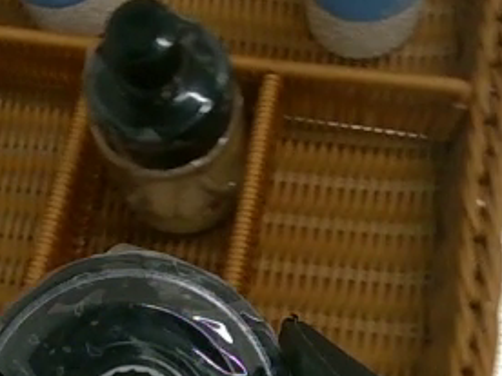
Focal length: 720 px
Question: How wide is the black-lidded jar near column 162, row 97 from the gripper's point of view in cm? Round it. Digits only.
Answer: 6

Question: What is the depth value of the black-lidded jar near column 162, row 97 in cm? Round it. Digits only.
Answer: 26

